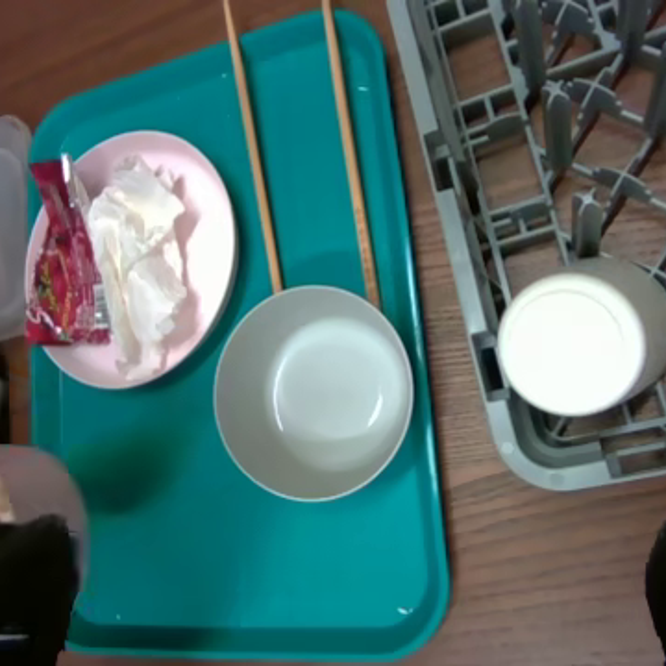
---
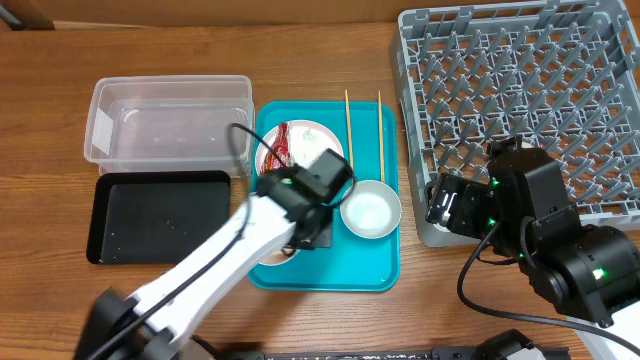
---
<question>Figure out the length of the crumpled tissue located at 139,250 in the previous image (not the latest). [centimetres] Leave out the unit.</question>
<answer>14.5</answer>
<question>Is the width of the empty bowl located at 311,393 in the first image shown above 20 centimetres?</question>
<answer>no</answer>
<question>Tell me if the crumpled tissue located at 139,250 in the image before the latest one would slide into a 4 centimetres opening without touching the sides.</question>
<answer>no</answer>
